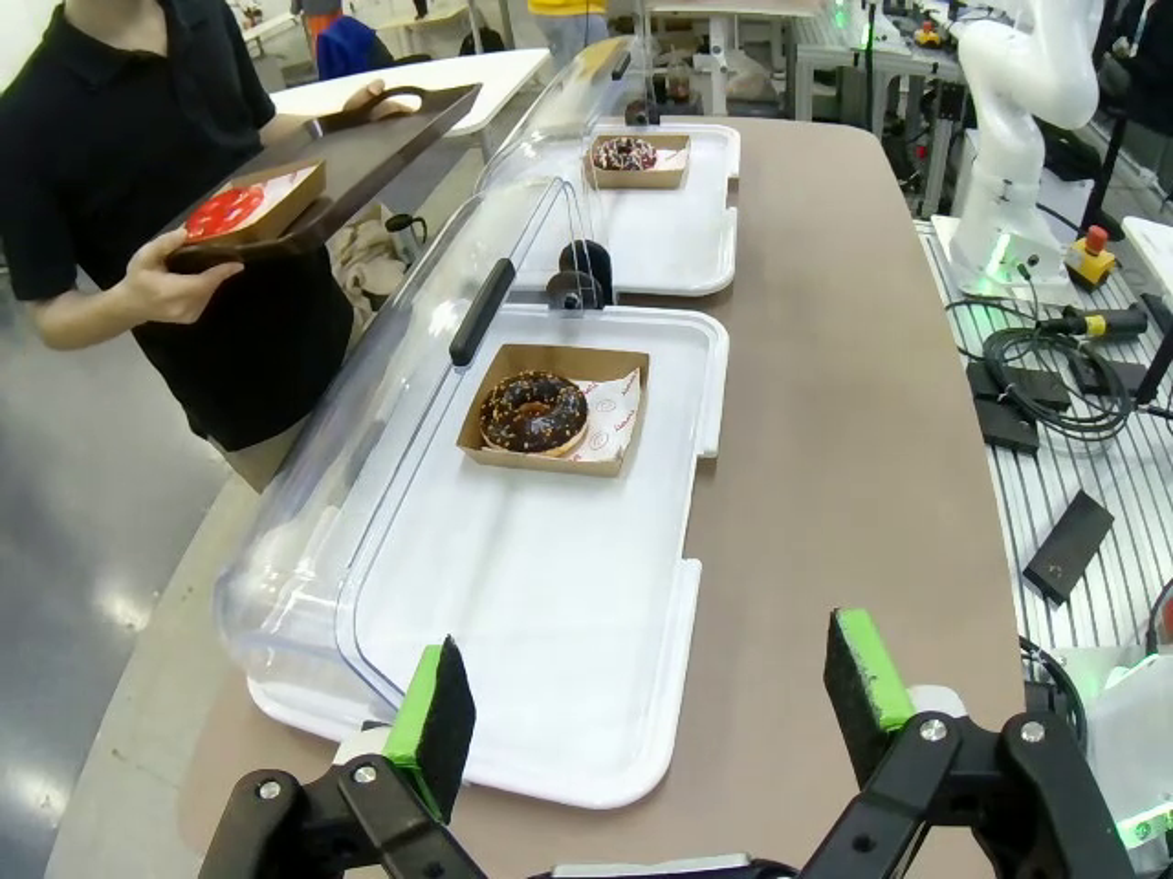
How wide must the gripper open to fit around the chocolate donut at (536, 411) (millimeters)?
91 millimeters
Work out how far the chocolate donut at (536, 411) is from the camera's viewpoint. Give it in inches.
22.1 inches
